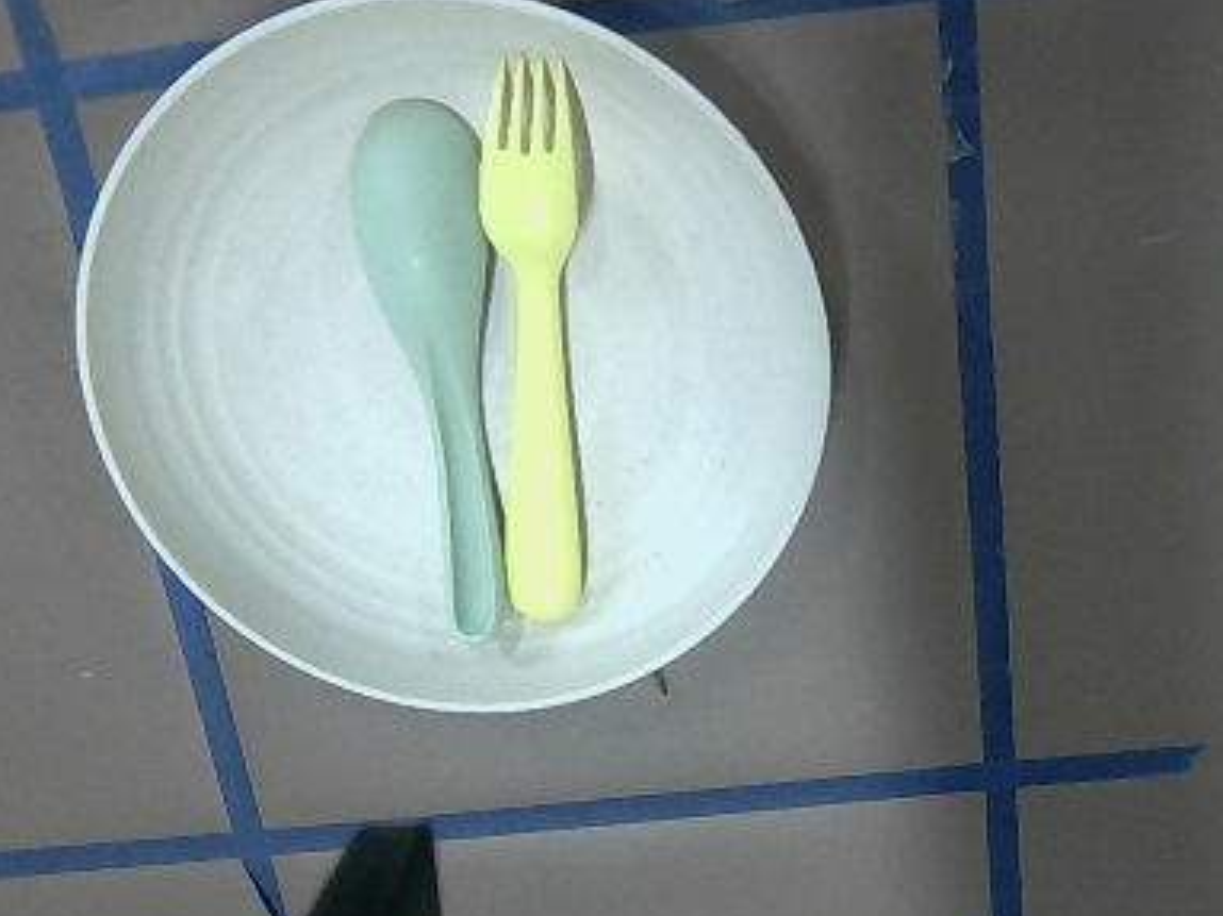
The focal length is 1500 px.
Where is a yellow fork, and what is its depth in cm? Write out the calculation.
Location: (534, 126)
Edge pixels: (528, 58), (533, 617)
Size in pixels = √((533 - 528)² + (617 - 58)²) = 559 px
Real size ≈ 15.6 cm
Distance from the camera = focal length · real size / size in pixels = 1500 · 15.6 / 559 = 41.9 cm
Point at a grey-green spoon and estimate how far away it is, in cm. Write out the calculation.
Location: (419, 151)
Edge pixels: (406, 100), (467, 636)
Size in pixels = √((467 - 406)² + (636 - 100)²) = 539 px
Real size ≈ 15.1 cm
Distance from the camera = focal length · real size / size in pixels = 1500 · 15.1 / 539 = 42.0 cm
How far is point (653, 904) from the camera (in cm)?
48.6
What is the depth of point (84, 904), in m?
0.486
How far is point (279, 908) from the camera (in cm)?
48.7
